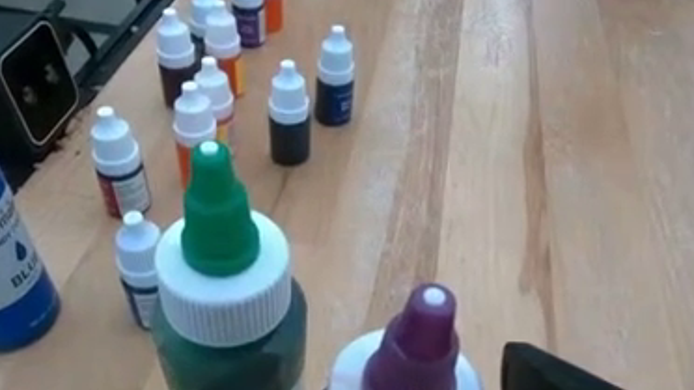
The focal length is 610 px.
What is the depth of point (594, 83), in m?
0.349
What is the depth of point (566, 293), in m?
0.243
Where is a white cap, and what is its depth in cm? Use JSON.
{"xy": [288, 88], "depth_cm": 25.9}
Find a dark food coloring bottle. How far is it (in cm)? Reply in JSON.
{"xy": [230, 316], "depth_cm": 11.8}
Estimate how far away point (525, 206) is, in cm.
27.6
